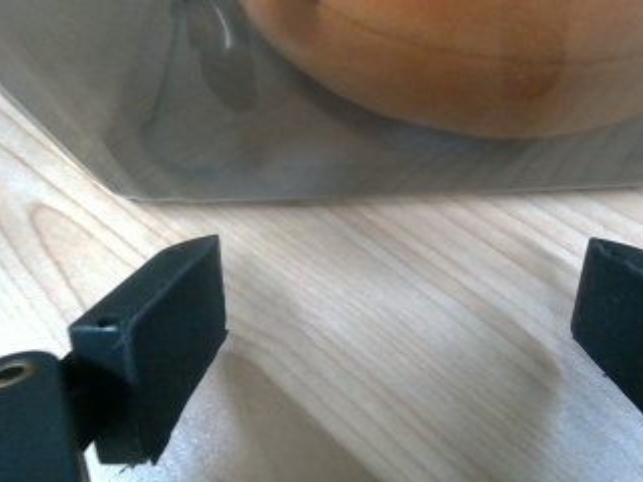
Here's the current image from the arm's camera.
### Depth of the orange toy at pixel 493,61 from the viewer (mm)? Answer in JSON.
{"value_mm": 76}

### Depth of the box wall at pixel 79,121 from the viewer (mm)? Answer in JSON.
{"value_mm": 96}

### Depth of pixel 340,235 from the viewer (mm)? Answer in JSON.
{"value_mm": 121}

### Depth of pixel 3,221 from the viewer (mm)? Answer in JSON.
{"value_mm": 129}

### Depth of pixel 67,398 from the viewer (mm)? Answer in JSON.
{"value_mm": 57}

### Depth of pixel 404,217 from the viewer (mm)? Answer in JSON.
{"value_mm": 123}

